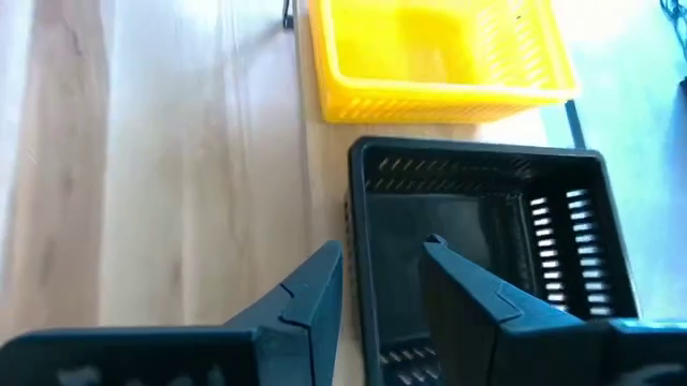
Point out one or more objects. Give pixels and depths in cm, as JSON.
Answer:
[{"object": "black basket", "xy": [490, 231], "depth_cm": 29.3}]

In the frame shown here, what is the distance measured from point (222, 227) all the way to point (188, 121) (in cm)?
7.6

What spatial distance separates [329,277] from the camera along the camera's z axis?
0.253 ft

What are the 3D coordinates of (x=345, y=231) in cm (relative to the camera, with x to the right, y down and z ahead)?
(-0.3, 2.7, 25.5)

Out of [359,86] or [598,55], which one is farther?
[598,55]

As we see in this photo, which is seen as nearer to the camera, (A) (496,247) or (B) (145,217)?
(B) (145,217)

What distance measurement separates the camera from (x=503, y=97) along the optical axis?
0.240m

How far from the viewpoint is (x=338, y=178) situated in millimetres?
263

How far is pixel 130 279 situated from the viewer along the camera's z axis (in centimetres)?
20.3

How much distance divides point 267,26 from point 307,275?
0.827 feet

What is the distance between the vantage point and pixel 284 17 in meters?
0.279

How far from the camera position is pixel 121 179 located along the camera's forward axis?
21.3cm

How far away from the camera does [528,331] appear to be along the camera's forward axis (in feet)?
0.182

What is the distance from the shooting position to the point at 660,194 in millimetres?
1675

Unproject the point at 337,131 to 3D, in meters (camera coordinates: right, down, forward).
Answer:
(-0.009, -0.048, 0.270)

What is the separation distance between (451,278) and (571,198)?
9.88 inches

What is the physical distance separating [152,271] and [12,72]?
0.146 meters

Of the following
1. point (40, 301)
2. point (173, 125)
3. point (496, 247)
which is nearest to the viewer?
point (40, 301)
